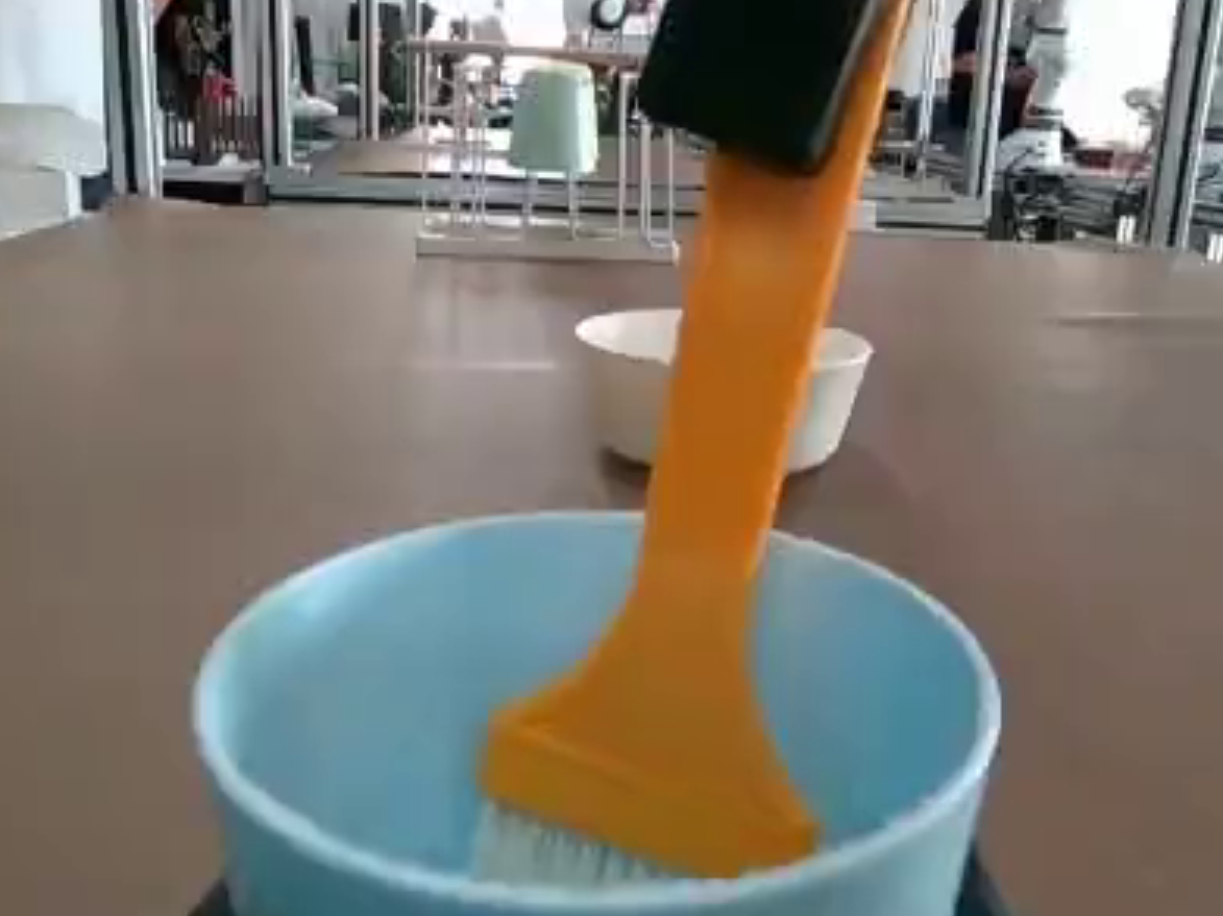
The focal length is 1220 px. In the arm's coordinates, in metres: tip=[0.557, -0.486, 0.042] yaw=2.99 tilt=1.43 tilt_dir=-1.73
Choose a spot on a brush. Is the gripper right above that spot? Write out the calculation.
Brush: at (636, 770)
Spot straight below the gripper: (629, 838)
Offset right in the image ≈ 0.001 m
Offset up in the image ≈ -0.011 m (measured parallel to the ground, though from here the point appears above the landing spot)
Image right, in the arm's axes = (cos(yaw), sin(yaw)) = (cos(2.99), sin(2.99)) = (-0.989, 0.151)
Image up, in the arm's axes = (-sin(yaw), cos(yaw)) = (-0.151, -0.989)
Move = offset right × image right + offset up × image up = 0.001 × (-0.989, 0.151) + (-0.011) × (-0.151, -0.989) = (0.001, 0.011) m
Goal = tip + move = (0.557, -0.486) + (0.001, 0.011) = (0.558, -0.475) m
Distance to move = √(0.001² + 0.011²) = 0.011 m
Lined up (within 0.02 m)? 0.011 < 0.02, so yes
